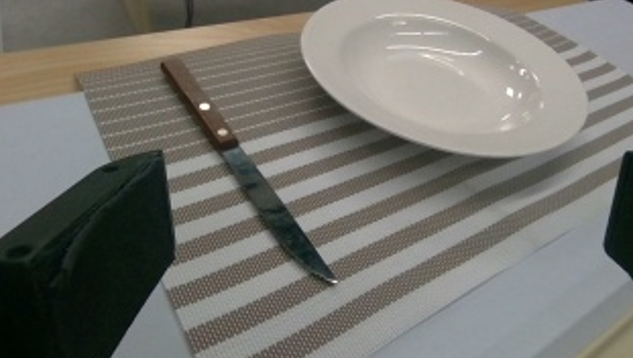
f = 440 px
the spot at (489,43) distance from viewpoint: 36.6 cm
spatial distance the knife at (247,171) to the spot at (204,340): 10.0 cm
greater camera distance (the spot at (619,222), the knife at (247,171)): The knife at (247,171)
the spot at (489,43)–the spot at (471,133) distance: 11.5 cm
the spot at (450,224) depth (from camera): 25.6 cm
3D distance between the spot at (5,184) and the spot at (520,106): 33.0 cm
true distance the spot at (619,222) to the spot at (450,224): 17.0 cm
